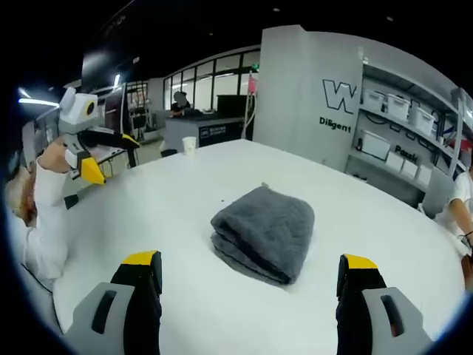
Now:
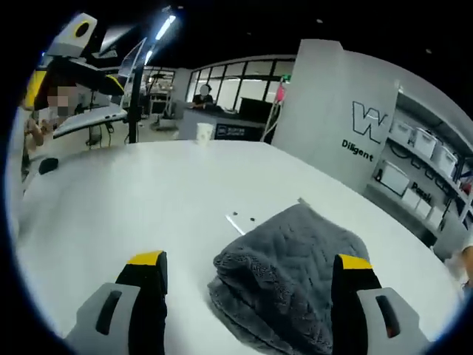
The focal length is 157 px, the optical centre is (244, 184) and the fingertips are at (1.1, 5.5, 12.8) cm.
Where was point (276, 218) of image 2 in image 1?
[243, 197]
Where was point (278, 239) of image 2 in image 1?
[244, 207]
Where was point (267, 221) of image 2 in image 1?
[238, 199]
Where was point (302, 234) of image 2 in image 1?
[259, 202]
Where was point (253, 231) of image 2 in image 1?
[230, 205]
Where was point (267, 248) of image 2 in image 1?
[237, 213]
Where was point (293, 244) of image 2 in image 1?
[252, 209]
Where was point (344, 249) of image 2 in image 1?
[289, 209]
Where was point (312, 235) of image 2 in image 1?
[265, 202]
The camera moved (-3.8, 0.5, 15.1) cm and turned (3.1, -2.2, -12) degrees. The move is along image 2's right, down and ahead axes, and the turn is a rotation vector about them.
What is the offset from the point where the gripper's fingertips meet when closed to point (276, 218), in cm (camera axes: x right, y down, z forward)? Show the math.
Same point in image 1: (243, 197)
Lens distortion: small
With the camera's turn undone = (243, 197) rotated by (-3.1, 2.2, 12) degrees = (245, 206)
Parallax in x = 245 − 276 = -31 px
Pixels from centre = 245 − 244 = 1 px
Depth = (focal length × move right − pixels from centre × move ahead) ÷ parallax = (157 × (-3.8) − 1 × 15.1) ÷ (-31) = (-596.6 − 15.1) ÷ (-31) = -611.7 ÷ (-31) = 19.7 cm
Right of the camera ≈ 4.1 cm
Down from the camera ≈ 4.4 cm
Offset = (right, down, depth) − fingertips = (4.1, 4.4, 19.7) − (1.1, 5.5, 12.8) = (3.0, -1.1, 6.9) cm
Between the fingers? no
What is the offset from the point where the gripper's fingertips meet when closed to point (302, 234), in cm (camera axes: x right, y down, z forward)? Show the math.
Same point in image 1: (259, 202)
Lens distortion: too large to triangulate
Depth by eye ≈ 17.1 cm
Right of the camera ≈ 6.8 cm
Down from the camera ≈ 5.9 cm
Offset = (right, down, depth) − fingertips = (6.8, 5.9, 17.1) − (1.1, 5.5, 12.8) = (5.7, 0.4, 4.3) cm
Between the fingers? no
